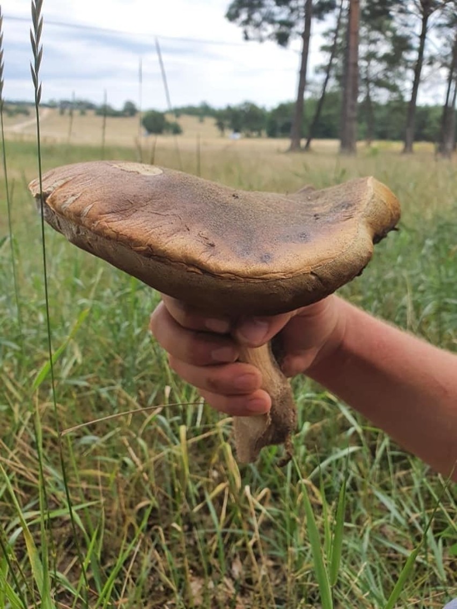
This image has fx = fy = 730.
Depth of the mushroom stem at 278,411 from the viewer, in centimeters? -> About 43.3cm
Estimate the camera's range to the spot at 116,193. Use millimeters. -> About 329mm
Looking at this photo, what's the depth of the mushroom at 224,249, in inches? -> About 12.7in
